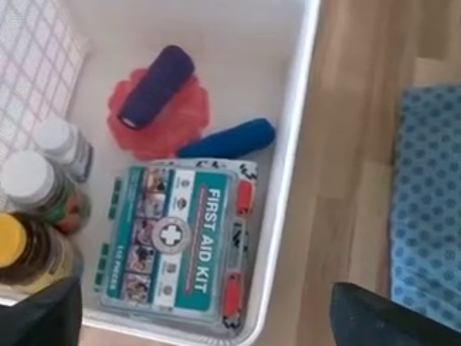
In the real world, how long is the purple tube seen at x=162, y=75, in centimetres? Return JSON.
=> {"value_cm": 10.7}
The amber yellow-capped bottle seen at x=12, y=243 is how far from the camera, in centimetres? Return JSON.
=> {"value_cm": 40.6}
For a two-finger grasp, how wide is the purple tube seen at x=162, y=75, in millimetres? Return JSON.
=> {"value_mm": 39}
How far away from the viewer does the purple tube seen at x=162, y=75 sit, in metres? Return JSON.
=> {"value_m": 0.522}
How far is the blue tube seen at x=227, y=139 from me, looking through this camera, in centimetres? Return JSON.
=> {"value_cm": 51.0}
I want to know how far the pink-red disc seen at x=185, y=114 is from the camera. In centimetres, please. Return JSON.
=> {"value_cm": 53.4}
